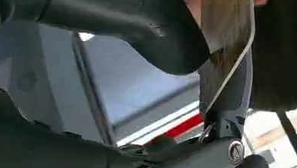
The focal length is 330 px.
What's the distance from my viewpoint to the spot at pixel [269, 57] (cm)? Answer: 66 cm
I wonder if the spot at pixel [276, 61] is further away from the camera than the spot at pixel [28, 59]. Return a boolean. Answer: False
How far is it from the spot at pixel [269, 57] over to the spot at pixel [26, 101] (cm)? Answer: 95 cm
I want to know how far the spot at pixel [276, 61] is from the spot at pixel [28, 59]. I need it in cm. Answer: 100 cm
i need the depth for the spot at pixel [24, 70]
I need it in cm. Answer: 135 cm
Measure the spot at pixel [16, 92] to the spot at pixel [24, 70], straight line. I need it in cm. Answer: 9 cm
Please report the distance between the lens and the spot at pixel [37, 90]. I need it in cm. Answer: 129 cm
